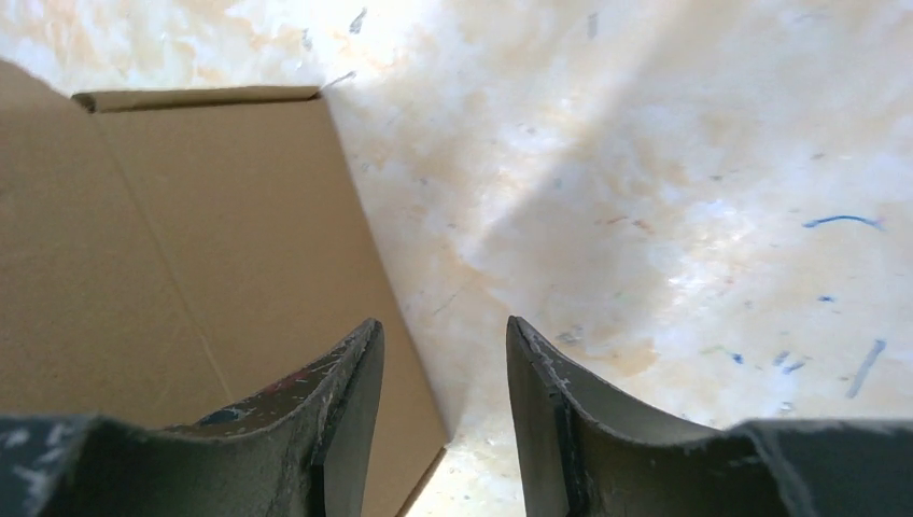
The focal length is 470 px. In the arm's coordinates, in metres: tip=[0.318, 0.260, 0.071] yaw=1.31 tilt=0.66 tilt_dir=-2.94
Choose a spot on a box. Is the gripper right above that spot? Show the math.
Box: at (192, 269)
Where the gripper would land: (489, 275)
Error right in the picture ~ -0.066 m
Error up in the picture ~ 0.022 m
Picture right, in the arm's axes = (cos(yaw), sin(yaw)) = (cos(1.31), sin(1.31)) = (0.258, 0.966)
Picture up, in the arm's axes = (-sin(yaw), cos(yaw)) = (-0.966, 0.258)
Move = error right * picture right + error up * picture up = -0.066 * (0.258, 0.966) + 0.022 * (-0.966, 0.258) = (-0.038, -0.058) m
Target = tip + move = (0.318, 0.260) + (-0.038, -0.058) = (0.280, 0.202) m
Length of the move = sqrt((-0.038)**2 + (-0.058)**2) = 0.069 m
Lined up (within 0.02 m)? 0.069 >= 0.02, so no
